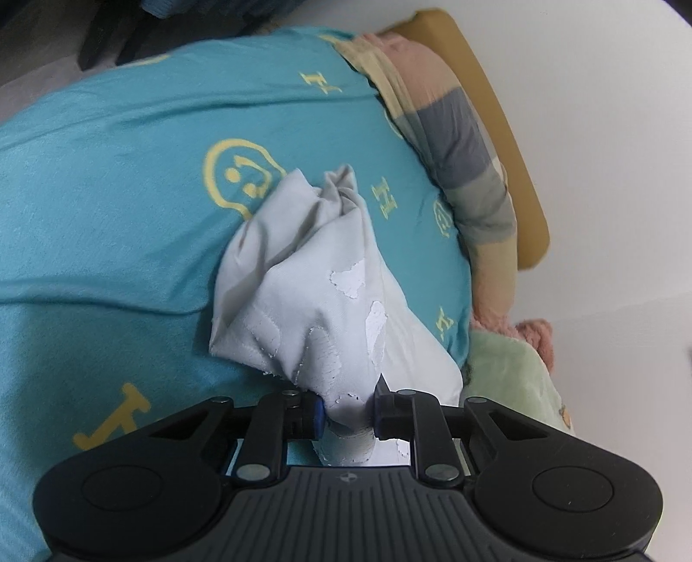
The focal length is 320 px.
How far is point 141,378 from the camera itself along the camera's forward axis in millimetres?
128

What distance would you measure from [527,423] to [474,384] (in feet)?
1.28

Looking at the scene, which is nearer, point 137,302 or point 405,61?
point 137,302

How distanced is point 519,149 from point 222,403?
1019 mm

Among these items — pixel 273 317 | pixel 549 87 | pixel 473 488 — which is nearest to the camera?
pixel 473 488

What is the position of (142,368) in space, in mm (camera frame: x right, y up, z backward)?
(-100, -32, -129)

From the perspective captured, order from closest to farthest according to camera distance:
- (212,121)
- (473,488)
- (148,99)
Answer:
(473,488)
(148,99)
(212,121)

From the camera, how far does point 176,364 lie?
145 millimetres

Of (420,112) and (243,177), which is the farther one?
(420,112)

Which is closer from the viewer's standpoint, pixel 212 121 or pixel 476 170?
pixel 212 121

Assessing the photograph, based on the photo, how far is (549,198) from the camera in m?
0.85

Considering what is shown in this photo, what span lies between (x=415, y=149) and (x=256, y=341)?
1.604 feet

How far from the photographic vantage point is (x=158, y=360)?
13.7cm

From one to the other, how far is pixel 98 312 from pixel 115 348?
0.060ft

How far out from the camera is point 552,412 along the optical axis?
429mm

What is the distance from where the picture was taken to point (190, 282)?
158 millimetres

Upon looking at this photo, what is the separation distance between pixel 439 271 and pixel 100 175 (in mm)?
445

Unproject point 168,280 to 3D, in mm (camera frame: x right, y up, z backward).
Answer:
(-94, 11, -148)

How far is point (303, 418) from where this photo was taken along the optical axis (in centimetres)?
9.6

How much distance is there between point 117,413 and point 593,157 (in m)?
1.14

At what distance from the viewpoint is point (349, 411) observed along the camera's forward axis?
0.397ft

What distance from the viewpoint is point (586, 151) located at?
70.1cm

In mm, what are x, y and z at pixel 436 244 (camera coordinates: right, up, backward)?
(136, 90, -489)
